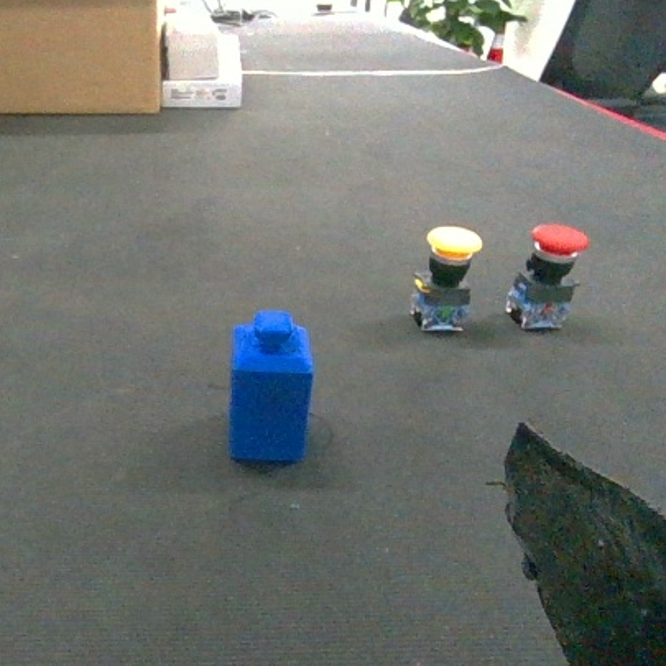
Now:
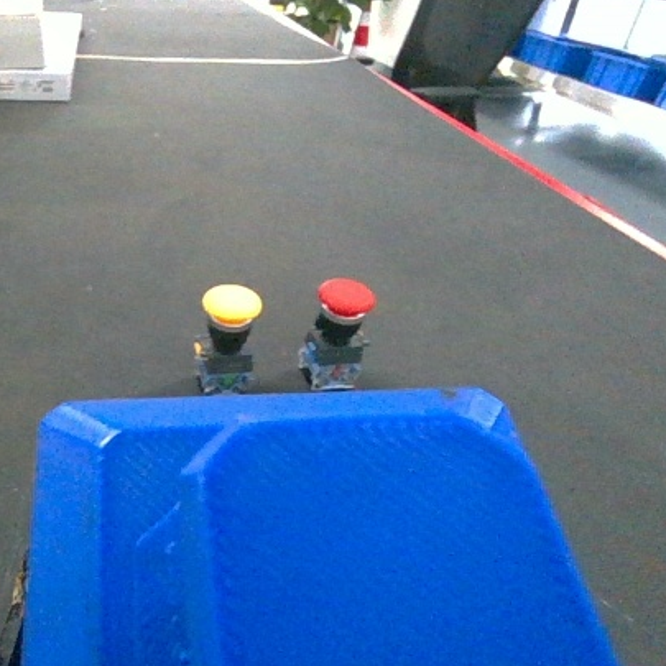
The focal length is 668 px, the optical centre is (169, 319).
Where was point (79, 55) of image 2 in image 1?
[242, 70]
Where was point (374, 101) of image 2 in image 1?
[534, 103]
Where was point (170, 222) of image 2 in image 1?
[356, 201]
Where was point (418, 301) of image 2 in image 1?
[610, 264]
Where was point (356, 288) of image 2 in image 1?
[568, 231]
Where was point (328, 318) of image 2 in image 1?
[540, 257]
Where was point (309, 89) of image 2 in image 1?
[467, 94]
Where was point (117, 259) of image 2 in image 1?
[315, 227]
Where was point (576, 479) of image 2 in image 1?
out of view
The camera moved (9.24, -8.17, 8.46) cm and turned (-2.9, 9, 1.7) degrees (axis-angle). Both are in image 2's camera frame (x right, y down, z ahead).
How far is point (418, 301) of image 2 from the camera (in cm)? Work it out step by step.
In image 1: (610, 264)
Lens distortion: small
Corrected for the turn = (610, 264) rotated by (2.9, -9, -1.7) degrees = (472, 225)
Disparity in y = 225 - 301 = -76 px
Pixels from centre = 225 - 319 = -94 px
Depth = (focal length · move down - pixels from centre · move ahead) / disparity = (668 · (-8.17) - (-94) · 8.46) / (-76) = (-5457.56 - (-795.24)) / (-76) = -4662.32 / (-76) = 61.3 cm
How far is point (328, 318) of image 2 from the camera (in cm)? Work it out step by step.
In image 1: (540, 257)
Lens distortion: small
Corrected for the turn = (540, 257) rotated by (2.9, -9, -1.7) degrees = (412, 219)
Disparity in y = 219 - 318 = -99 px
Pixels from centre = 219 - 319 = -100 px
Depth = (focal length · move down - pixels from centre · move ahead) / disparity = (668 · (-8.17) - (-100) · 8.46) / (-99) = (-5457.56 - (-846)) / (-99) = -4611.56 / (-99) = 46.6 cm
